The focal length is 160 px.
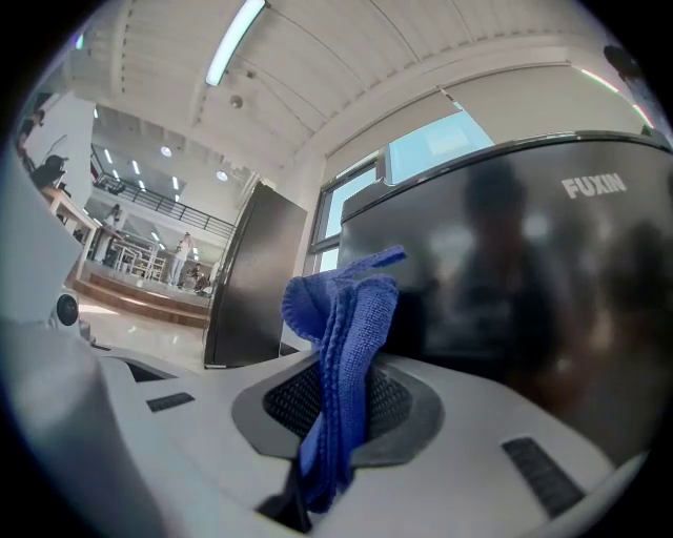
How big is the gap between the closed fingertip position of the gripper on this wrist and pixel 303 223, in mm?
1090

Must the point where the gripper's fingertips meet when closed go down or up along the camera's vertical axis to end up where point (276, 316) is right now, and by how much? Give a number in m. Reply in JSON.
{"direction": "down", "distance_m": 0.230}

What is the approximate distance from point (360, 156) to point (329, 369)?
2.00 metres

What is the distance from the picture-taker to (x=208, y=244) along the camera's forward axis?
19.278 feet

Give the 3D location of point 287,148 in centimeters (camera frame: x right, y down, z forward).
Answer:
(-94.5, -217.1, 235.2)

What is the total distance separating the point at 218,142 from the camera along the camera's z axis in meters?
1.90

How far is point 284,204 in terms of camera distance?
989 millimetres

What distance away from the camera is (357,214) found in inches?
5.80

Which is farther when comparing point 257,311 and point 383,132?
point 383,132

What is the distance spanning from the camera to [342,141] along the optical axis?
1891 mm

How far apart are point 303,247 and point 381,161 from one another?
47.84 inches

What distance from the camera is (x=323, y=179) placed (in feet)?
6.56

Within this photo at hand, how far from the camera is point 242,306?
2.506 ft

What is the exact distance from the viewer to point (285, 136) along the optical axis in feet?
6.91

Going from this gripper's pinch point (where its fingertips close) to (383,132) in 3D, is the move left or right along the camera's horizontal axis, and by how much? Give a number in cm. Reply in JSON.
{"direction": "right", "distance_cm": 47.3}

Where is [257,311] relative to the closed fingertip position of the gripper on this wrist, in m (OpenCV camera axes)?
(-0.464, 0.182, 0.714)

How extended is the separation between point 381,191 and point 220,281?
2.974 ft

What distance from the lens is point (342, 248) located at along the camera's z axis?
155 millimetres

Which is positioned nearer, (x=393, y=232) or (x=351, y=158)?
(x=393, y=232)

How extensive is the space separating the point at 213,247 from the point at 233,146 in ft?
18.25

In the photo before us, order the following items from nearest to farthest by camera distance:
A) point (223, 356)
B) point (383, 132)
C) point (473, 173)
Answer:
1. point (473, 173)
2. point (223, 356)
3. point (383, 132)

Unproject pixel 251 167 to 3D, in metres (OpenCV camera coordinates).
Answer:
(-1.661, -1.923, 2.444)

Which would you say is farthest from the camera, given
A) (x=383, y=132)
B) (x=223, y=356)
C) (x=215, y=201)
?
(x=215, y=201)

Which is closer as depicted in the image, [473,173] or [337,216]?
[473,173]

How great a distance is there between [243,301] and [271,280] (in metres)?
0.20

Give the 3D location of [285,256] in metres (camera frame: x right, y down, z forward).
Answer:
(-0.351, -0.083, 0.980)

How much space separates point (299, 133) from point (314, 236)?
1.89m
